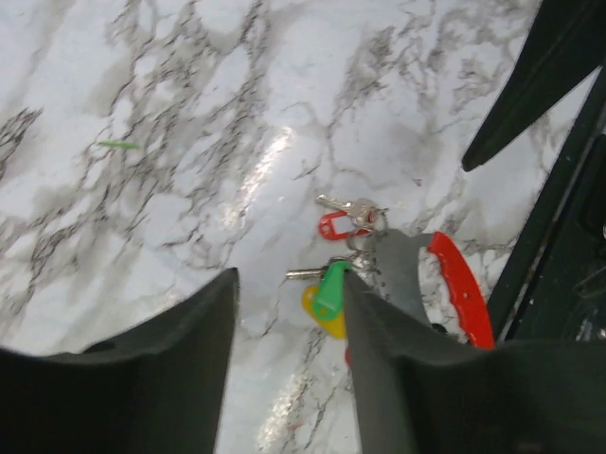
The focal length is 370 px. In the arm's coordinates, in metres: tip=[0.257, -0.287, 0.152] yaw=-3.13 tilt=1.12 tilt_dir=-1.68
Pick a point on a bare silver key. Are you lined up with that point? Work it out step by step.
Bare silver key: pixel (363, 210)
Where the gripper would land if lowered straight down: (255, 296)
Error right in the picture: about 0.086 m
Error up in the picture: about 0.072 m
Picture right, in the arm's axes = (cos(yaw), sin(yaw)) = (cos(-3.13), sin(-3.13)) = (-1.000, -0.012)
Picture up, in the arm's axes = (-sin(yaw), cos(yaw)) = (0.012, -1.000)
Move = error right * picture right + error up * picture up = 0.086 * (-1.000, -0.012) + 0.072 * (0.012, -1.000) = (-0.085, -0.073) m
New position = tip + move = (0.257, -0.287) + (-0.085, -0.073) = (0.172, -0.360) m
Length of the move = sqrt((-0.085)^2 + (-0.073)^2) = 0.112 m
Lined up (within 0.02 m)? 0.112 >= 0.02, so no
